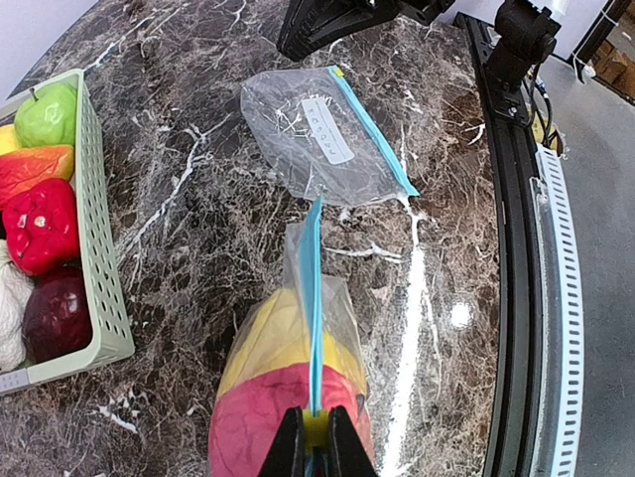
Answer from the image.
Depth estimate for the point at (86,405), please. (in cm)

~22.1 cm

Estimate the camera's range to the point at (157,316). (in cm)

~26.1 cm

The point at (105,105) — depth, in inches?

~13.8 in

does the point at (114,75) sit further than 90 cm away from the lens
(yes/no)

No

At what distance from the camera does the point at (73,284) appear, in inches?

~7.7 in

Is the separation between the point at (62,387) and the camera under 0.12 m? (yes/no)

No

